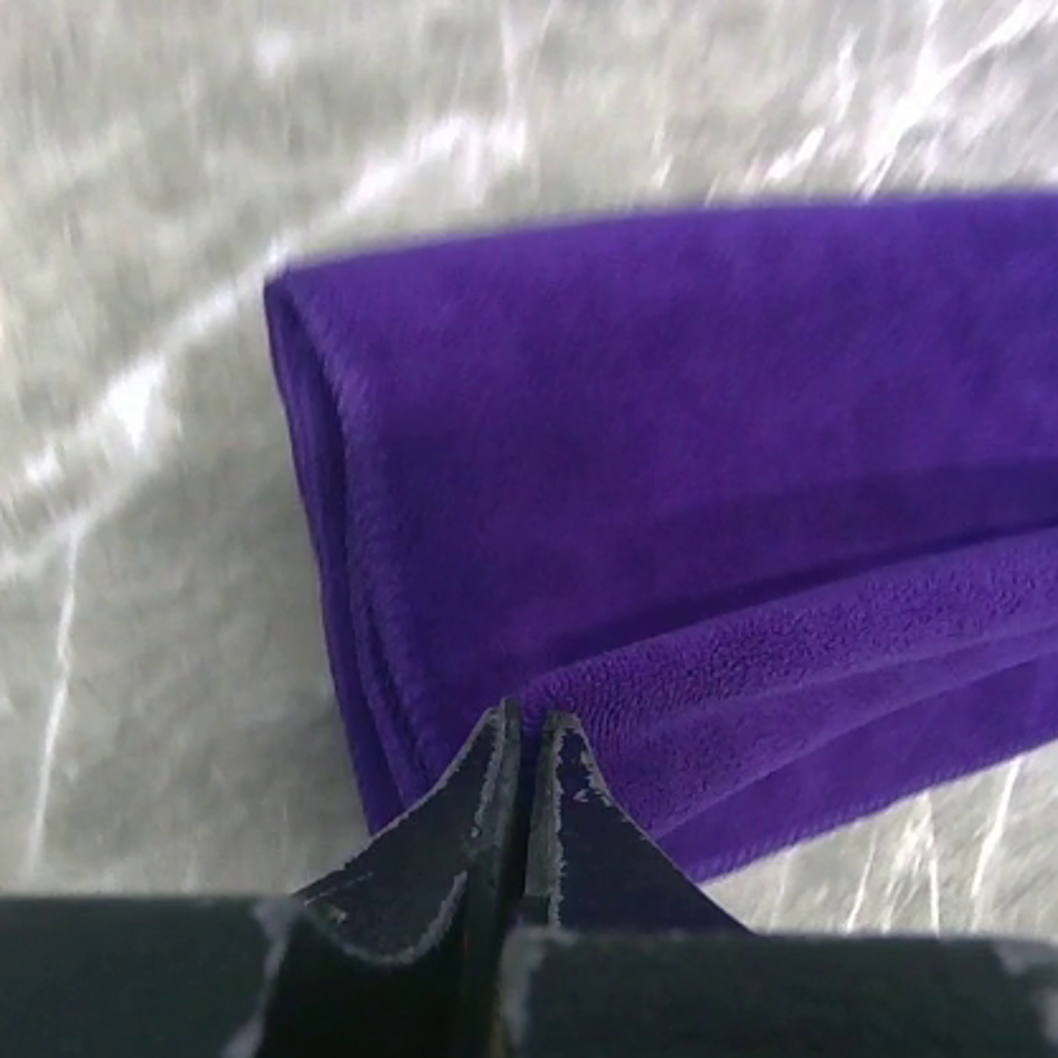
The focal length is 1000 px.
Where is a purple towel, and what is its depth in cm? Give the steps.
Pixel: (838, 501)
Edges: (788, 207), (890, 800)
Size in pixels = √((890 − 788)² + (800 − 207)²) = 602 px
Physical size ≈ 15.3 cm
Depth = focal length × physical size ÷ size in pixels = 1000 × 15.3 ÷ 602 = 25.4 cm
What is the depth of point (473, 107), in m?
0.190
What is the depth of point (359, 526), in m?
0.183
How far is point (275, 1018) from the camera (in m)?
0.037
